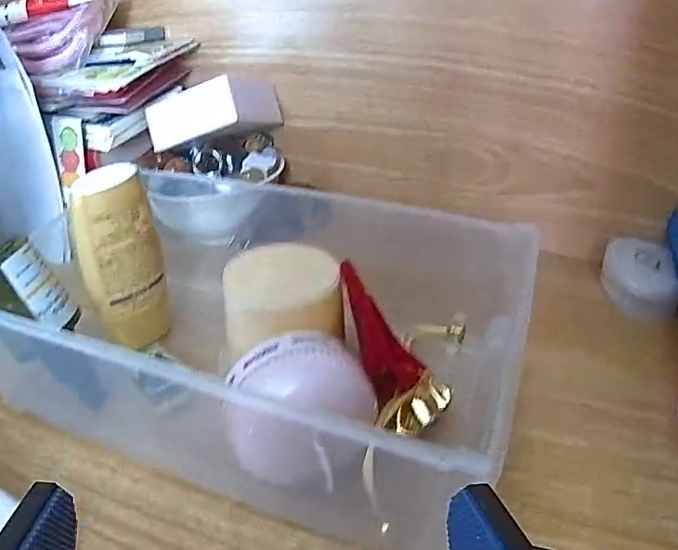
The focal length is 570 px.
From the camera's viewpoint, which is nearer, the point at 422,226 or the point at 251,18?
the point at 422,226

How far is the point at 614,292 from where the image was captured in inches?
14.21

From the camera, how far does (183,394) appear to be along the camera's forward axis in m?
0.195

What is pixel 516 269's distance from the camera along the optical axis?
0.288 m

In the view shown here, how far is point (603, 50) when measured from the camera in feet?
1.098

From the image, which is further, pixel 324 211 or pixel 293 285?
pixel 324 211

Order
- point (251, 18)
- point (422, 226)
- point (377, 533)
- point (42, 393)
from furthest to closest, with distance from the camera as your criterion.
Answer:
point (251, 18)
point (422, 226)
point (42, 393)
point (377, 533)

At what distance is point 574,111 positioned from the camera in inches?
14.28

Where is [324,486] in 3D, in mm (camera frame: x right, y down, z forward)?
(-4, 75, 195)

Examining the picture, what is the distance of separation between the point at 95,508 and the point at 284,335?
0.117 m

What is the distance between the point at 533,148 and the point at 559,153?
1.9 centimetres

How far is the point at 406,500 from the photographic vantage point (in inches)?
7.11

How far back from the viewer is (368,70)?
39.6 cm

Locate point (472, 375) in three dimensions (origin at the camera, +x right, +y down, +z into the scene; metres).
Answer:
(0.073, 0.053, 0.302)

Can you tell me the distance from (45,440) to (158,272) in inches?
4.27

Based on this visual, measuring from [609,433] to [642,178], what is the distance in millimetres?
194

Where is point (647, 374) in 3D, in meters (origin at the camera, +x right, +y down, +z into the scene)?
(0.189, 0.053, 0.308)

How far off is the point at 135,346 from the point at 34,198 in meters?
0.168

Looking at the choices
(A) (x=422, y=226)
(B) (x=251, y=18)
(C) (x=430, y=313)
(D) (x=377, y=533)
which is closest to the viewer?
(D) (x=377, y=533)

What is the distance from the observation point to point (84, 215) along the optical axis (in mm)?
256

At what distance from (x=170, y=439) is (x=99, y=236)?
10.9 centimetres

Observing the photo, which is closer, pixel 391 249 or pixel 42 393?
pixel 42 393

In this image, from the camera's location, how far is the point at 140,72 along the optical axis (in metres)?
0.352
